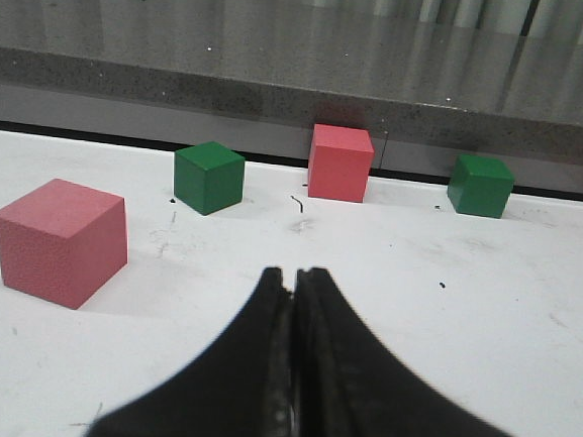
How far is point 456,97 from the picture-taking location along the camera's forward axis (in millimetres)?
580

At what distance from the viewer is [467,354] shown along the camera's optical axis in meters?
0.356

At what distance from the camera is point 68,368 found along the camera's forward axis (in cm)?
30.6

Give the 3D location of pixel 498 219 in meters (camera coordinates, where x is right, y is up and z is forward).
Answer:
(0.223, -0.001, 0.532)

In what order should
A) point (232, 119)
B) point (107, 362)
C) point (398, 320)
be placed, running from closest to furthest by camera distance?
point (107, 362) < point (398, 320) < point (232, 119)

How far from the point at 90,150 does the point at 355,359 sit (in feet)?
1.757

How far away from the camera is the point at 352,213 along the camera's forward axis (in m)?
0.504

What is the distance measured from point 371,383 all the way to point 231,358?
0.071ft

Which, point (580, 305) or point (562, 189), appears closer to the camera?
point (580, 305)

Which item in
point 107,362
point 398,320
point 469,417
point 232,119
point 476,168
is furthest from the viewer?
point 232,119

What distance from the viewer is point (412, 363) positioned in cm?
34.2

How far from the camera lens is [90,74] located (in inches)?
21.08

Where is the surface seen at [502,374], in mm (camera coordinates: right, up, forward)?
(144, -106, 344)

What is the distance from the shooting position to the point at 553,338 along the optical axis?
38.1 cm

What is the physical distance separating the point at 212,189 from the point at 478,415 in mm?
281

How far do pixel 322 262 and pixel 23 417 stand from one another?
23.7 cm

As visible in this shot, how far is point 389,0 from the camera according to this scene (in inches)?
42.43

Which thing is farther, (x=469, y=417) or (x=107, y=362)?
(x=107, y=362)

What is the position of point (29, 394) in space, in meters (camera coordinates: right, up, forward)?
(-0.146, -0.098, 0.288)

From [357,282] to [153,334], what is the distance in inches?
6.52

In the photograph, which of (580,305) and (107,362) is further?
(580,305)

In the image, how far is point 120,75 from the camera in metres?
0.534

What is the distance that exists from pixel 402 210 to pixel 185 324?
0.272 meters
